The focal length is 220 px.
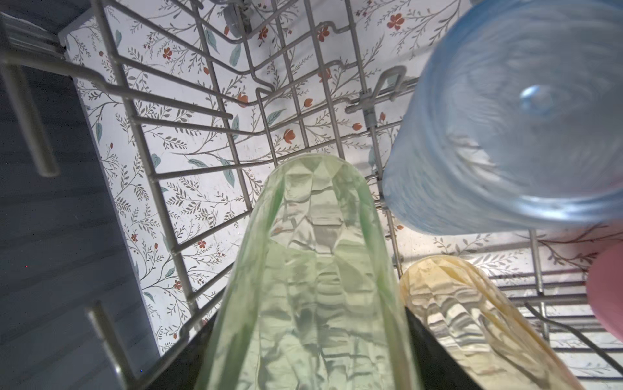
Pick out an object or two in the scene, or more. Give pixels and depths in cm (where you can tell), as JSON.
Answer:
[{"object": "blue cup", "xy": [505, 118], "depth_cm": 6.0}, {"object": "translucent green cup", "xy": [313, 270]}]

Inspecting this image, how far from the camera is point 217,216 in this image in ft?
1.022

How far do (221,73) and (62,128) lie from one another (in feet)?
1.150

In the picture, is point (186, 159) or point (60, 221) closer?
point (186, 159)

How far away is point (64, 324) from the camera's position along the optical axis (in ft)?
1.127

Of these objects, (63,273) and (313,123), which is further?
(63,273)

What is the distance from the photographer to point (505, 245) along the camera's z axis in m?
0.216

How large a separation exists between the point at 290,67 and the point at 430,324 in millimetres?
261

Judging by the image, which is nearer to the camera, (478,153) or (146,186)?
(478,153)

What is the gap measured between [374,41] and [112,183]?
436 millimetres

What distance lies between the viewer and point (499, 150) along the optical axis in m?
0.060

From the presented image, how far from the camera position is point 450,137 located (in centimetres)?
6.4

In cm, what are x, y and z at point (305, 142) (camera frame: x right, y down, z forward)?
(-0.8, -5.8, 25.8)

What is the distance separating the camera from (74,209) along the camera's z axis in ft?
1.254

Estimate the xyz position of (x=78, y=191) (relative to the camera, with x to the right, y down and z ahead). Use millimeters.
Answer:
(-420, -6, 392)

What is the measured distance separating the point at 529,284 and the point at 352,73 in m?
0.266

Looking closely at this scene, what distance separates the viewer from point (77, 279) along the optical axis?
367mm

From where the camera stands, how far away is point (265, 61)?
0.837 feet
